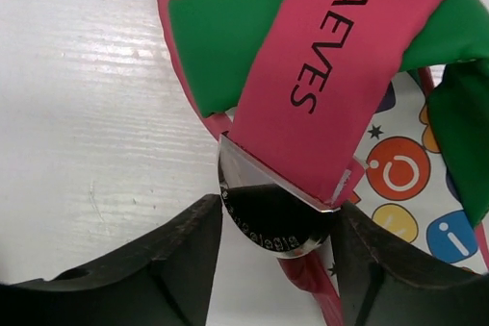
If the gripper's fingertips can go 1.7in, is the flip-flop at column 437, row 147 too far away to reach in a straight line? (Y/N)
Y
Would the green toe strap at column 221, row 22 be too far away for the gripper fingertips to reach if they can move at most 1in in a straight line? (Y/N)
Y
